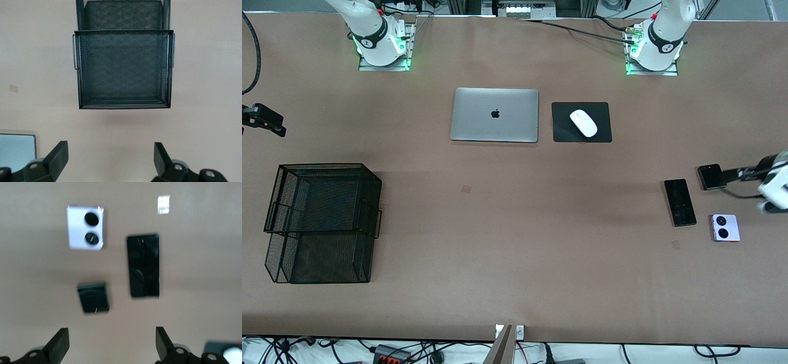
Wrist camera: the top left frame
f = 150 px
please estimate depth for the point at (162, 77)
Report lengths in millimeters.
468mm
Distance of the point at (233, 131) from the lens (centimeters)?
56.7cm
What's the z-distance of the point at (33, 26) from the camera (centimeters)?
50.2cm
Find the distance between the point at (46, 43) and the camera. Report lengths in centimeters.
51.1cm
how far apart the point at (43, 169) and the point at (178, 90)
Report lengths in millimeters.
513mm
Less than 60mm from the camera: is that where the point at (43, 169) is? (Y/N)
N
